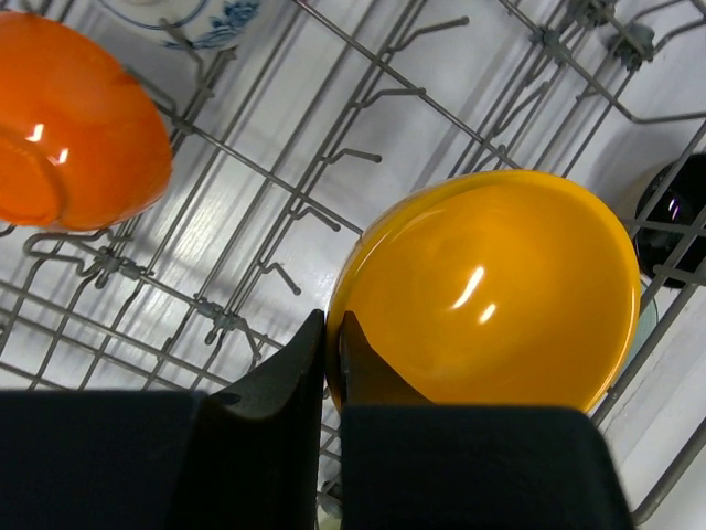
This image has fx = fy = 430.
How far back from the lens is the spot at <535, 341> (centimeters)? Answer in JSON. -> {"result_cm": 18.1}
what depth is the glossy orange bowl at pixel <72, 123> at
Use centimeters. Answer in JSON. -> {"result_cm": 19.9}
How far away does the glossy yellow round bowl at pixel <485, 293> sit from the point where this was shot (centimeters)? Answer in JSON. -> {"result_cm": 18.7}
